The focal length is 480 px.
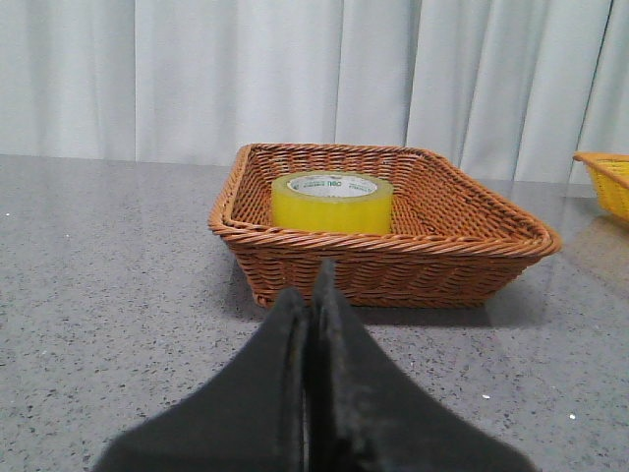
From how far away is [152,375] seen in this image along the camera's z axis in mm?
269

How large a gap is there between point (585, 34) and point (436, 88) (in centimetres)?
23.5

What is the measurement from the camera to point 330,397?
78 millimetres

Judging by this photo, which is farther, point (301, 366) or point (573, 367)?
point (573, 367)

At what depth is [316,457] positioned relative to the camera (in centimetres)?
8.3

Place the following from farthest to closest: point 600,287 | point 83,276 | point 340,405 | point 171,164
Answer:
point 171,164 > point 600,287 > point 83,276 > point 340,405

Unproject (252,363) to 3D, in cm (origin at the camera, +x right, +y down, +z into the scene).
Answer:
(-1.1, 2.5, 8.1)

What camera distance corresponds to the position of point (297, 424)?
0.074 metres

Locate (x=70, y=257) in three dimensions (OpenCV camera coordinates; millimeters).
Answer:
(-208, 36, 412)

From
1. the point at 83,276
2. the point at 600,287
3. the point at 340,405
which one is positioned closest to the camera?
the point at 340,405

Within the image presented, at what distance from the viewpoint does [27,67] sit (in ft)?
2.387

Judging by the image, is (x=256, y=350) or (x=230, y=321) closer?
(x=256, y=350)

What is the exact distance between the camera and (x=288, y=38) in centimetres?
72.8

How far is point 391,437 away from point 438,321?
0.297 m

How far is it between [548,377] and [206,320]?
0.711 ft

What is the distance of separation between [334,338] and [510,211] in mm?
336

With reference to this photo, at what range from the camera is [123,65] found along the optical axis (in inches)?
28.67

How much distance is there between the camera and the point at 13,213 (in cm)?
51.2

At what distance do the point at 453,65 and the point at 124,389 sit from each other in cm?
66.2

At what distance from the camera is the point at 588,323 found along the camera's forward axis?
1.162ft

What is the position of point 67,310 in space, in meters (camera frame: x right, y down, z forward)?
(-0.169, 0.065, 0.330)

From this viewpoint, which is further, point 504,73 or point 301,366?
point 504,73

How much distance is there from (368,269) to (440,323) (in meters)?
0.070
